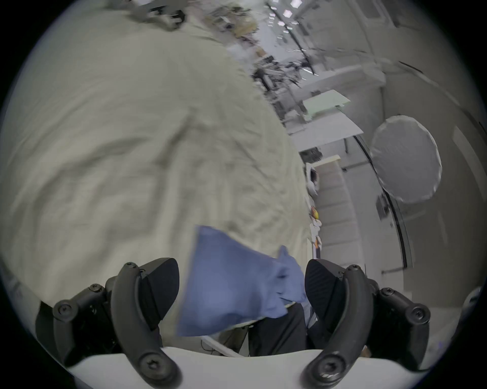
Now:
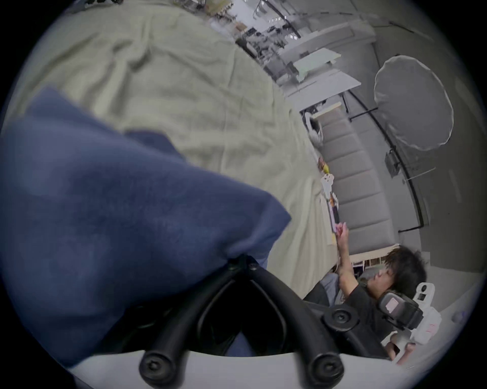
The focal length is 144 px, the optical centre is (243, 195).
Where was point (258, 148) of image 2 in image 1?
[277, 218]
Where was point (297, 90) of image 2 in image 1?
[303, 129]
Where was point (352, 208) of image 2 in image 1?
[332, 250]
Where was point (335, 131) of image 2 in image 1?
[330, 182]
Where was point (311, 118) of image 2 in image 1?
[311, 169]
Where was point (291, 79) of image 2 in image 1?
[298, 117]
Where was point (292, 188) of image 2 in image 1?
[290, 239]
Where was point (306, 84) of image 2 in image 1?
[312, 124]
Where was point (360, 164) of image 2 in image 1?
[345, 214]
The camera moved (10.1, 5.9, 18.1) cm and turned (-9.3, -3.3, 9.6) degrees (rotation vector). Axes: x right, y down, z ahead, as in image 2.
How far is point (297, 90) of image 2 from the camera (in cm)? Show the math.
Match in image 1: (303, 129)
Lens distortion: too large to triangulate
Depth ≈ 272.6 cm
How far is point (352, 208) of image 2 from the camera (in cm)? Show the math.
Match in image 1: (332, 250)
Lens distortion: too large to triangulate
Depth ≈ 69.9 cm
